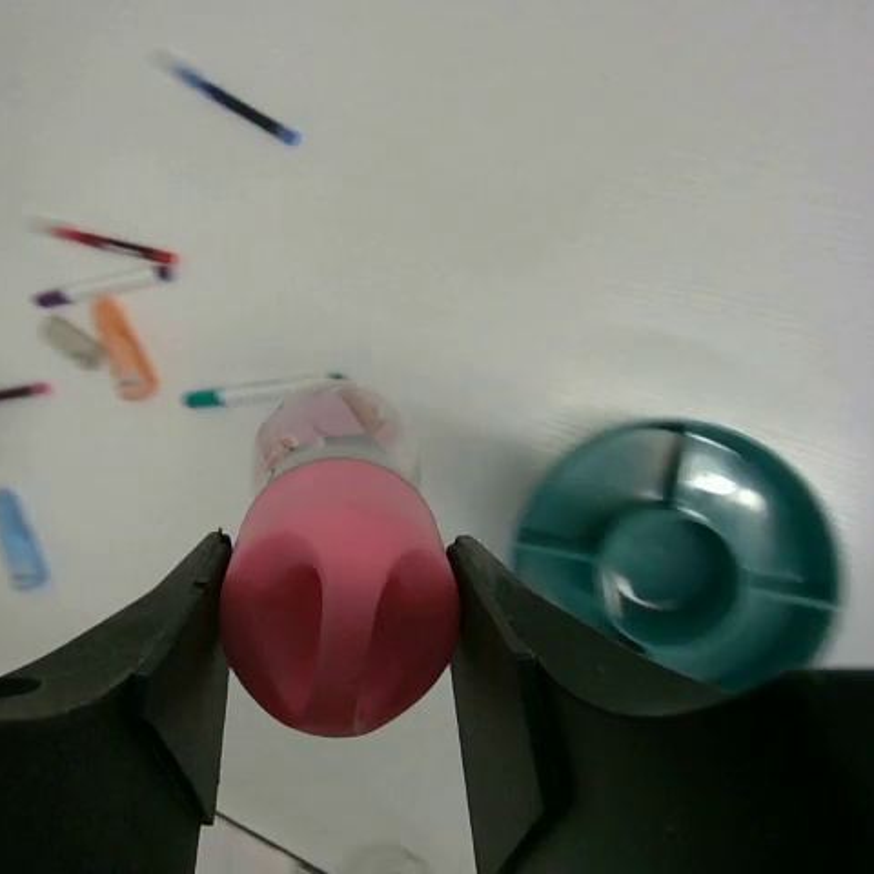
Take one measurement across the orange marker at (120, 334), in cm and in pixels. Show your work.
Physical span ≈ 8.5 cm
Edge pixels: (107, 297), (142, 398)
Span in pixels = √((142 - 107)² + (398 - 297)²) = 107 px
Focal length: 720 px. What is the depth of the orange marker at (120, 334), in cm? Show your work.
Depth = focal length × physical span / span in pixels = 720 × 8.5 / 107 = 57.2 cm
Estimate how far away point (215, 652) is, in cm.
11.8
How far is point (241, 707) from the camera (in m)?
0.51
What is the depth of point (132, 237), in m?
0.55
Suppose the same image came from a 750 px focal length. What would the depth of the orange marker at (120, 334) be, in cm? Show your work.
Depth = focal length × physical span / span in pixels = 750 × 8.5 / 107 = 59.6 cm
